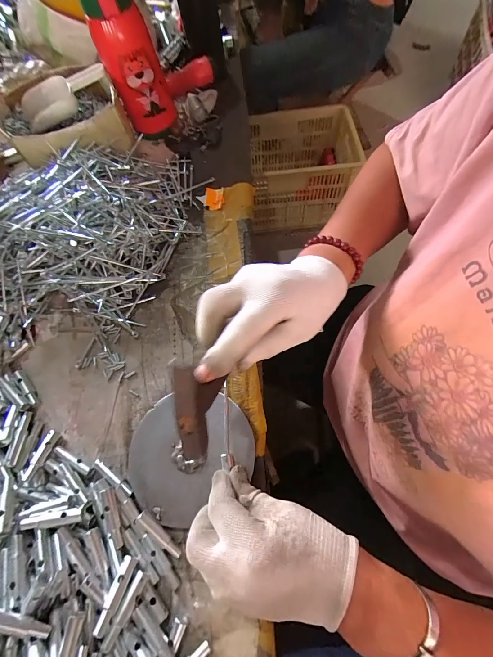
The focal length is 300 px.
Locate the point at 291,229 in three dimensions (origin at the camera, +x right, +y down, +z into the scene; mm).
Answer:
(168, -372, 1114)

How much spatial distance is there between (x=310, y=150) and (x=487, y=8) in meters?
0.890

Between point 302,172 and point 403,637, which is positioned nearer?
point 403,637

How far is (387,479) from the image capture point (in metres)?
0.304

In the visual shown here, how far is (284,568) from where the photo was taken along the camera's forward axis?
21.6cm

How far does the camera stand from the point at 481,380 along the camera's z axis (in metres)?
0.198

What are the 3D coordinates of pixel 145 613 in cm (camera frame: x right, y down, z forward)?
(-8.4, 23.9, 26.2)

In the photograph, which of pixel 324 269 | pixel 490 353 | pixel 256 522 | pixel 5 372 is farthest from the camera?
pixel 5 372

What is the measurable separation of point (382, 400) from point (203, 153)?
459mm

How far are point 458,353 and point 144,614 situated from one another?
0.329 metres

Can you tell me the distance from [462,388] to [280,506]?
16.9 centimetres

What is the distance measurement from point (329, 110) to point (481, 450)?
1.195 meters

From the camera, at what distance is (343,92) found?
3.970ft

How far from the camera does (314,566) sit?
0.218m

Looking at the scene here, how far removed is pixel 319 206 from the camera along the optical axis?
1063mm

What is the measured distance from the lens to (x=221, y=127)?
1.707ft

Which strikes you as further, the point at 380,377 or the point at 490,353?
the point at 380,377

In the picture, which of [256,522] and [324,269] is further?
[324,269]

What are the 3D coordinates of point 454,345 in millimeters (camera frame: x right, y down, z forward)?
(153, 12, 219)

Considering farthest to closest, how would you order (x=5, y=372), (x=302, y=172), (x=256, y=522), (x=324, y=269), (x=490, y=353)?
(x=302, y=172) > (x=5, y=372) > (x=324, y=269) > (x=256, y=522) > (x=490, y=353)

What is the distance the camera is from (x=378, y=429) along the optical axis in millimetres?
302

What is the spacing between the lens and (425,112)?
0.968ft

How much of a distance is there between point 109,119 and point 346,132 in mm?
874
